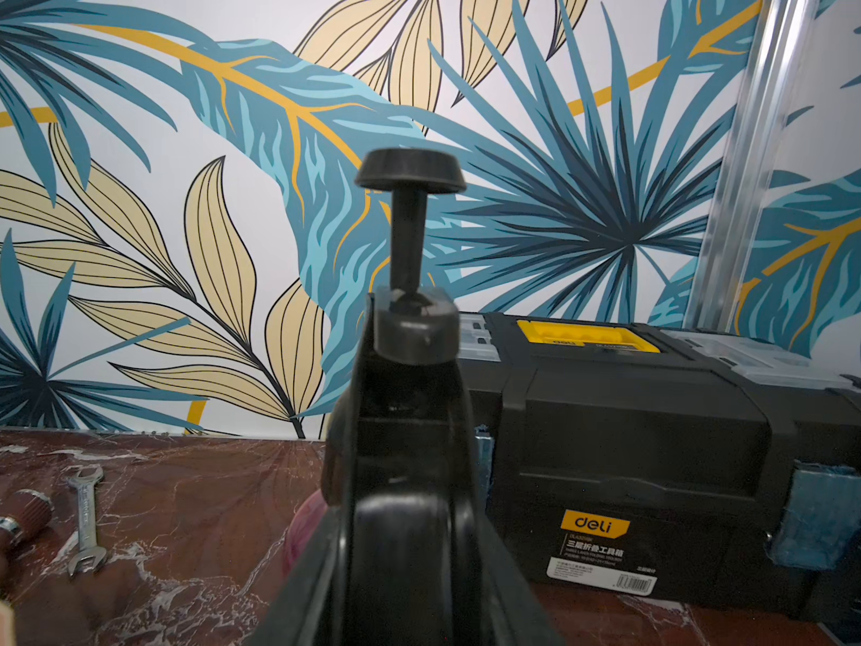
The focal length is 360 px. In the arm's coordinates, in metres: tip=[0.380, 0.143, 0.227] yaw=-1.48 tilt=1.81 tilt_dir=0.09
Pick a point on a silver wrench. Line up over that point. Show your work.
Silver wrench: at (89, 559)
Spot straight below the gripper: (403, 524)
Offset right in the image ≈ -0.268 m
Offset up in the image ≈ 0.179 m (as if seen from straight overhead; perspective puts the point's pixel below the landing spot)
Image right, in the arm's axes = (cos(yaw), sin(yaw)) = (cos(-1.48), sin(-1.48)) = (0.091, -0.996)
Image up, in the arm's axes = (-sin(yaw), cos(yaw)) = (0.996, 0.091)
Move = offset right × image right + offset up × image up = -0.268 × (0.091, -0.996) + 0.179 × (0.996, 0.091) = (0.154, 0.283) m
Target = tip + move = (0.380, 0.143) + (0.154, 0.283) = (0.534, 0.426) m
Distance to move = √(0.154² + 0.283²) = 0.322 m
Lined up already (within 0.02 m)? 0.322 ≥ 0.02, so no
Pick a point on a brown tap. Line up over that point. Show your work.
Brown tap: at (20, 517)
Spot straight below the gripper: (403, 524)
Offset right in the image ≈ -0.333 m
Offset up in the image ≈ 0.191 m
Image right, in the arm's axes = (cos(yaw), sin(yaw)) = (cos(-1.48), sin(-1.48)) = (0.091, -0.996)
Image up, in the arm's axes = (-sin(yaw), cos(yaw)) = (0.996, 0.091)
Move = offset right × image right + offset up × image up = -0.333 × (0.091, -0.996) + 0.191 × (0.996, 0.091) = (0.160, 0.349) m
Target = tip + move = (0.380, 0.143) + (0.160, 0.349) = (0.540, 0.492) m
Distance to move = √(0.160² + 0.349²) = 0.384 m
Lined up already (within 0.02 m)? 0.384 ≥ 0.02, so no
